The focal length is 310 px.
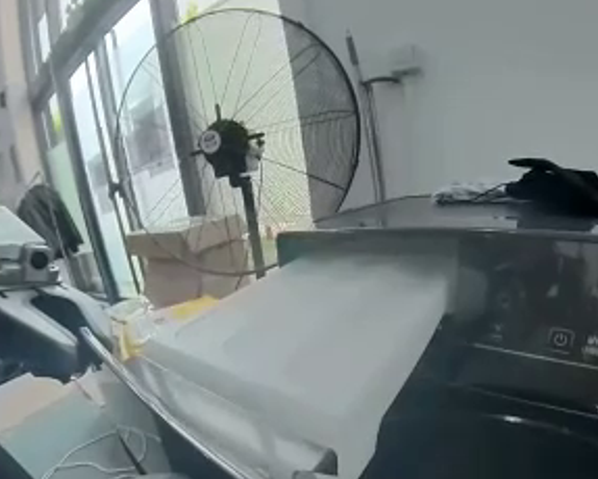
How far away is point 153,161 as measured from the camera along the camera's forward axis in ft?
7.226

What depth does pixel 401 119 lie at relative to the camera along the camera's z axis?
3.302 ft

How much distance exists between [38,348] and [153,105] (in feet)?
7.619

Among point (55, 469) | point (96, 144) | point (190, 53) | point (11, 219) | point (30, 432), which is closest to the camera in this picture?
point (11, 219)

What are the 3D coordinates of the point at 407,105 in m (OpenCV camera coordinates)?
(0.338, -0.421, 0.989)

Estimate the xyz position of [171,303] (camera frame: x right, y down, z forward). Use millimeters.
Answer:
(-633, 304, 1469)

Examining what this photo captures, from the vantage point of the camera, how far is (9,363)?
189 millimetres

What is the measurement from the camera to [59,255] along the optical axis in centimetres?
260.8

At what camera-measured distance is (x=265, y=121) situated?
1323 millimetres

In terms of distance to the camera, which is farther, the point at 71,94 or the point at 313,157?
the point at 71,94

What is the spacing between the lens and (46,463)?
3.028 ft

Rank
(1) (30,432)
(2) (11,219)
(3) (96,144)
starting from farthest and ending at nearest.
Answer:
1. (3) (96,144)
2. (1) (30,432)
3. (2) (11,219)

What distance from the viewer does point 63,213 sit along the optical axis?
2696 mm

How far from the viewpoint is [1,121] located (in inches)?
116.07

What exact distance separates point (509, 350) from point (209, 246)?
1.339 meters

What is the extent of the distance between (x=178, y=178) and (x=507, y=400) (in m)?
2.190

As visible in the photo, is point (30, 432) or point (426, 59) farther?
point (30, 432)

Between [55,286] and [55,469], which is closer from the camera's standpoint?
[55,286]

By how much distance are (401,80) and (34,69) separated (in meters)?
4.225

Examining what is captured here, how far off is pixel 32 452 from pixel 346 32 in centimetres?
227.0

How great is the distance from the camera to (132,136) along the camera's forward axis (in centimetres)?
226.8

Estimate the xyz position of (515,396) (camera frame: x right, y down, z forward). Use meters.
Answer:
(0.195, 0.123, 0.233)

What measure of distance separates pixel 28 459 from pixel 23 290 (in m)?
1.641
